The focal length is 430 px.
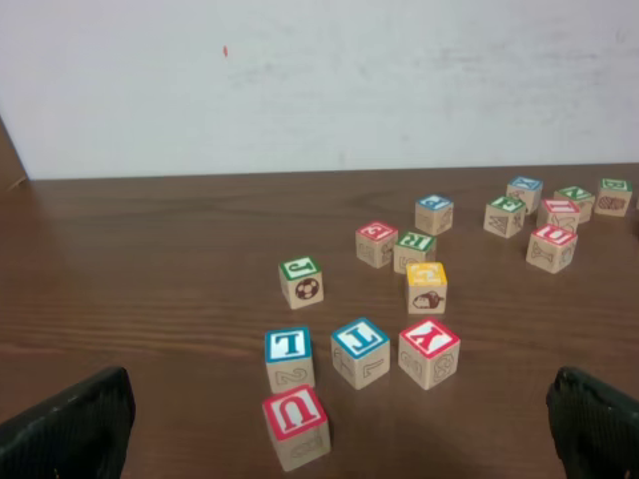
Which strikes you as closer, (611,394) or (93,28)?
(611,394)

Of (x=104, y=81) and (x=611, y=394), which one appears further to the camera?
(x=104, y=81)

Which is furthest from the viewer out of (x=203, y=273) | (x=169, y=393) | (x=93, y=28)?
(x=93, y=28)

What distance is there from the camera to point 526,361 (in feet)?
0.982

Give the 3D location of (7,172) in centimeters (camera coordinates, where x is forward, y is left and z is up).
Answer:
(65.5, 46.3, 10.0)

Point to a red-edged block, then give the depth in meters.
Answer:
[427, 351], 0.277 meters

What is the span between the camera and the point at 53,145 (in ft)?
2.157

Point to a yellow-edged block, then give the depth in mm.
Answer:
[426,285], 336 mm

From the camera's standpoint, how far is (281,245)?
46.1 cm

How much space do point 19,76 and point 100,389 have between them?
27.21 inches

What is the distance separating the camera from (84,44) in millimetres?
576

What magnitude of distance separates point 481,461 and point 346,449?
0.078 meters

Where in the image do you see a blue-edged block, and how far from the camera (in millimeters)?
(290, 353), 286 millimeters

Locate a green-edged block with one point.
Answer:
(301, 281)

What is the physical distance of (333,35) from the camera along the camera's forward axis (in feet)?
1.748

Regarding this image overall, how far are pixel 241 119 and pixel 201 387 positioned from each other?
401mm

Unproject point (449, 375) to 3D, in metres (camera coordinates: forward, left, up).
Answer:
(0.294, -0.090, -0.094)

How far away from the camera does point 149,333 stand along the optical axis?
36.1cm

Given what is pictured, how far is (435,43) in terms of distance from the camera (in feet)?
1.715

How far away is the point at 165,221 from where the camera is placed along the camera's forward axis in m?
0.528

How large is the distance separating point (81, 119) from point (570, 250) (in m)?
0.646
